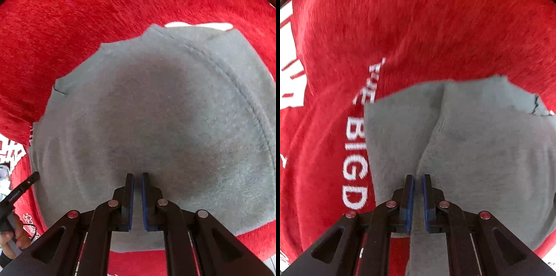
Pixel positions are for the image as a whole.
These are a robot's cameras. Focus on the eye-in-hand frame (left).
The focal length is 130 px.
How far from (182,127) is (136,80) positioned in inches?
3.35

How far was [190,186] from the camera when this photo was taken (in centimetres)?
10.5

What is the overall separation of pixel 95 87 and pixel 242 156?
0.206 m

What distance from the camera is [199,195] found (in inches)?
3.92

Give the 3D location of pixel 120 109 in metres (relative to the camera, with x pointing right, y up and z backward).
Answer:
(-0.022, 0.034, -0.155)

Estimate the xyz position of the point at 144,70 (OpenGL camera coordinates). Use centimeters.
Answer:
(0.8, 8.7, -15.2)

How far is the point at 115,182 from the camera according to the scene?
134mm

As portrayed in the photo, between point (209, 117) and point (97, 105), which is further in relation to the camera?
point (97, 105)

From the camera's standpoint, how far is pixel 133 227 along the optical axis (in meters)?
0.111

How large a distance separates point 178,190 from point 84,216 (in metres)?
0.082

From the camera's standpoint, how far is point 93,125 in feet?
0.546

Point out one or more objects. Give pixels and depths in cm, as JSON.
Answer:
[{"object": "plain grey garment", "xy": [161, 127], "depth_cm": 13.1}]

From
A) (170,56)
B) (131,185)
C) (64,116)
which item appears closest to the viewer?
(131,185)

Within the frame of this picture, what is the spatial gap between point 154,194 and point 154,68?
0.461 feet

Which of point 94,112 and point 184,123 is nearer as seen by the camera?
point 184,123

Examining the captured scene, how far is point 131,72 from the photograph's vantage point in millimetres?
161

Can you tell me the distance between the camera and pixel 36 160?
8.61 inches

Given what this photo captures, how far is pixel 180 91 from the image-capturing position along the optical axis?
0.128 meters
